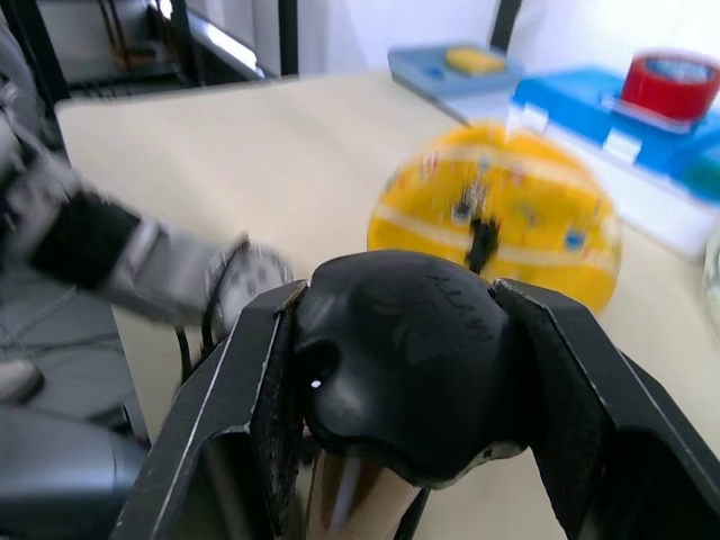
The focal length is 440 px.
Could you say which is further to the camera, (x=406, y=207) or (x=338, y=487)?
(x=406, y=207)

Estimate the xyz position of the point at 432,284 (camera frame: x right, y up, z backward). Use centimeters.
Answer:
(1.3, -0.3, -8.0)

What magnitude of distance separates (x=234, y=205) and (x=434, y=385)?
0.436 metres

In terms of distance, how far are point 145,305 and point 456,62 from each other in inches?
29.24

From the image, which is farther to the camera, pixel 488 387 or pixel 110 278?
pixel 110 278

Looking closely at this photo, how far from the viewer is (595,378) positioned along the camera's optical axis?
0.060 meters

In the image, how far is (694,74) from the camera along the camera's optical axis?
0.490m

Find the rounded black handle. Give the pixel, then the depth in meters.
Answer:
[398, 343], 0.071 meters

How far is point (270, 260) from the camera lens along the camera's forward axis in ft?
0.933

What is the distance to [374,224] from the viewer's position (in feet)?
1.025

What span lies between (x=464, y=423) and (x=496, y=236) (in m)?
0.240

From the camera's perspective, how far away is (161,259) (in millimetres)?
265

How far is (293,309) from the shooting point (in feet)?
0.269

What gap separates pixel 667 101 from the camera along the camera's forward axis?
1.606 feet

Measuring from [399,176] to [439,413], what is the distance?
0.258 metres

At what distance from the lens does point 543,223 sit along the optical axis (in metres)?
0.279

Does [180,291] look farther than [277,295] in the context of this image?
Yes

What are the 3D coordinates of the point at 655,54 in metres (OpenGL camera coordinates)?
(0.361, 0.259, -0.531)
